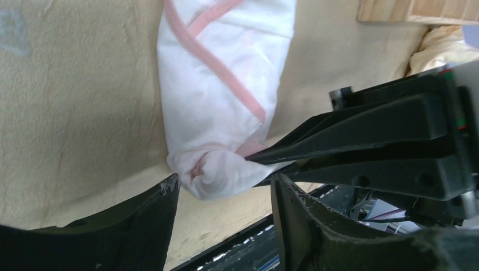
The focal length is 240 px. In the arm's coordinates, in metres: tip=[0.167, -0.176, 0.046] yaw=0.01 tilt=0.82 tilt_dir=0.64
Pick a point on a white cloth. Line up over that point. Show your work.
White cloth: pixel (225, 38)
Going straight down, the gripper lands at: (224, 174)
Error right in the picture ≈ 0.024 m
Error up in the picture ≈ 0.080 m
Picture right, in the arm's axes = (cos(yaw), sin(yaw)) = (cos(0.01), sin(0.01)) = (1.000, 0.010)
Picture up, in the arm's axes = (-sin(yaw), cos(yaw)) = (-0.010, 1.000)
Move = error right × picture right + error up × picture up = 0.024 × (1.000, 0.010) + 0.080 × (-0.010, 1.000) = (0.023, 0.080) m
Target = tip + move = (0.167, -0.176) + (0.023, 0.080) = (0.190, -0.096) m
Length of the move = √(0.023² + 0.080²) = 0.083 m
Lined up already (within 0.02 m)? 0.083 ≥ 0.02, so no
